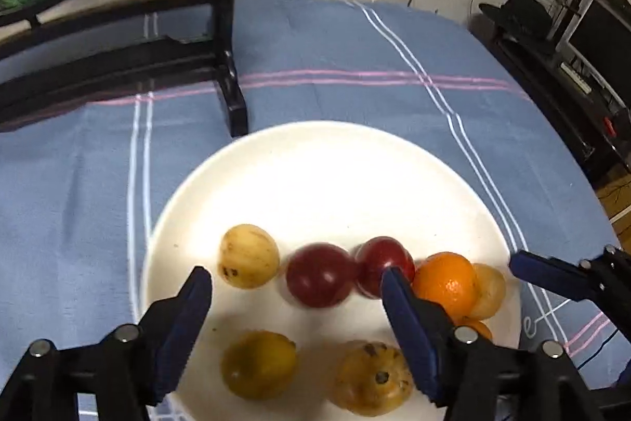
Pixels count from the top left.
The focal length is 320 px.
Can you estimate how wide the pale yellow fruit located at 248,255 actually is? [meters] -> 0.036 m
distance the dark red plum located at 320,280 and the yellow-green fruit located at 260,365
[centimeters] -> 5.6 cm
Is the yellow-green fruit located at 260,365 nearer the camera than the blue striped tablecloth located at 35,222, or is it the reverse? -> The yellow-green fruit
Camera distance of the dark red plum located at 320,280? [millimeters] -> 167 mm
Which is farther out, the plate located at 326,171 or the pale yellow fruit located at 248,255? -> The plate
